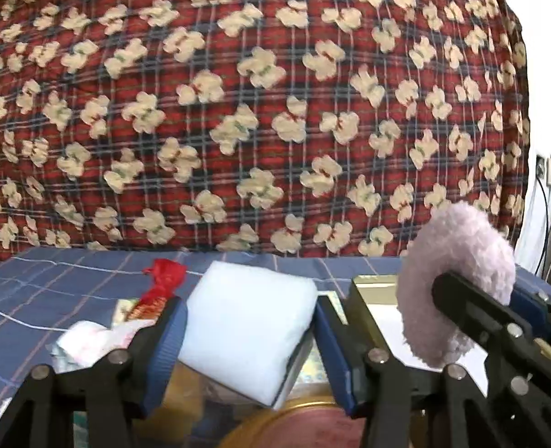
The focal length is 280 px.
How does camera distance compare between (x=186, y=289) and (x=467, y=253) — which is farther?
(x=186, y=289)

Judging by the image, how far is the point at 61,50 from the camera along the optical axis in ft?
1.119

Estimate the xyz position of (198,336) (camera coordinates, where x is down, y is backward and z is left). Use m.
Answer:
(0.046, -0.104, 0.031)

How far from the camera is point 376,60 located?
437 mm

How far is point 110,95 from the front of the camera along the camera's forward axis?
15.14 inches

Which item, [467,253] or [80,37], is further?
[80,37]

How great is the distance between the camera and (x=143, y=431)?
0.141 meters

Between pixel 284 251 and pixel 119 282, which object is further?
pixel 284 251

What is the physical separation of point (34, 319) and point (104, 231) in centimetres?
25.9

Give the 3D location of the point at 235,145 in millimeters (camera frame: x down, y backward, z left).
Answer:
(-130, -444, 64)

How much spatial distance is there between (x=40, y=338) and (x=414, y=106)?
0.699 meters

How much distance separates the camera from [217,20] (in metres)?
0.387

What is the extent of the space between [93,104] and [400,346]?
0.583 m

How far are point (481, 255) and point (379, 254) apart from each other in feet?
1.592

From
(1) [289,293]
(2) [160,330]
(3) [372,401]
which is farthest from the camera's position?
(1) [289,293]

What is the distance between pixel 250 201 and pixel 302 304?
1.258 ft

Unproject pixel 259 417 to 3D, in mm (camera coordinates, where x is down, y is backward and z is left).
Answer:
(108, -128, 6)

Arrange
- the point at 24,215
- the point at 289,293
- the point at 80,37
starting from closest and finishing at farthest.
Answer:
the point at 289,293 < the point at 80,37 < the point at 24,215

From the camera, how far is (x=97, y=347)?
164 mm

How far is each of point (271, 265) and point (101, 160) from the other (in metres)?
0.356

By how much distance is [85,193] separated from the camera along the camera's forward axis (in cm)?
42.7

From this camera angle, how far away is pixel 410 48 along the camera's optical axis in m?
0.443

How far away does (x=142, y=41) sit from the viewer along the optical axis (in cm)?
37.3
